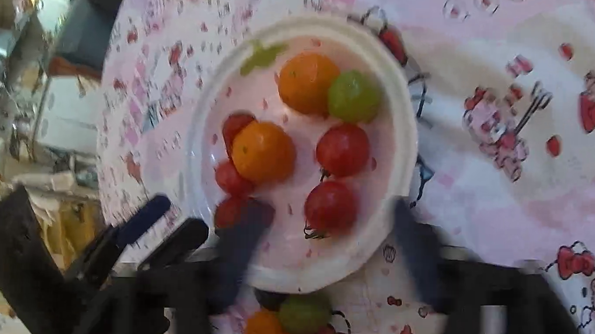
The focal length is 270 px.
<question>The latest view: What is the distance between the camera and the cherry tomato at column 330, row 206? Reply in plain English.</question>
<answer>Close to 15.0 centimetres.</answer>
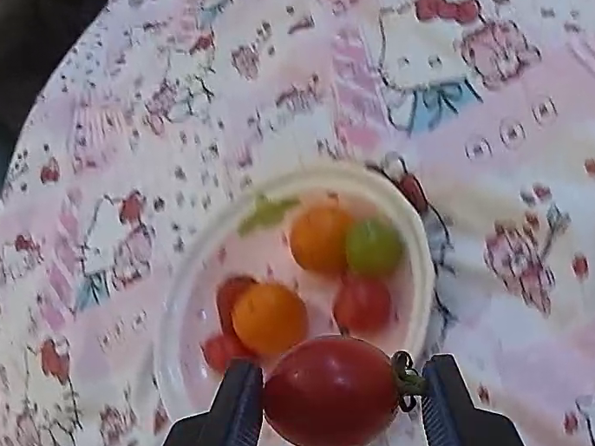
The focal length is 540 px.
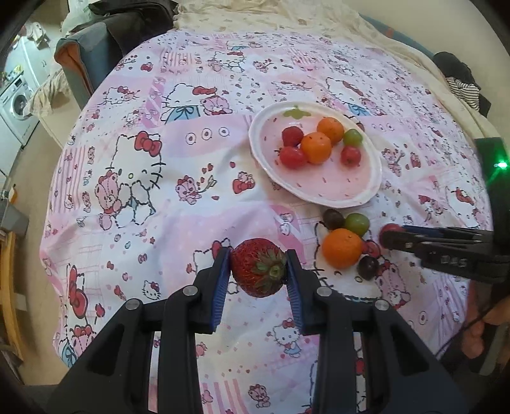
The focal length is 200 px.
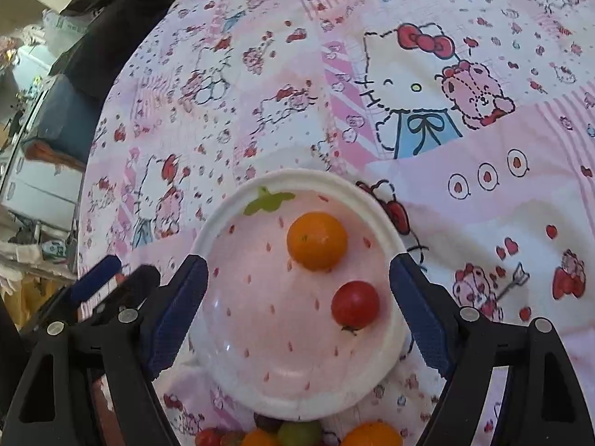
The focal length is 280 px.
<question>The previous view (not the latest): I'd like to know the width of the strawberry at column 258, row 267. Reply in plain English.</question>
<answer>3.0 centimetres</answer>
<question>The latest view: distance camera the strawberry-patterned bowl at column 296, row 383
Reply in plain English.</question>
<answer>Estimated at 18.1 centimetres.</answer>
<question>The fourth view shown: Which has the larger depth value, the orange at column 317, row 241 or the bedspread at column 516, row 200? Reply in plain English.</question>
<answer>That's the orange.</answer>
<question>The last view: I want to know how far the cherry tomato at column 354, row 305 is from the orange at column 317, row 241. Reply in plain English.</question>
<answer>Around 5.1 centimetres.</answer>
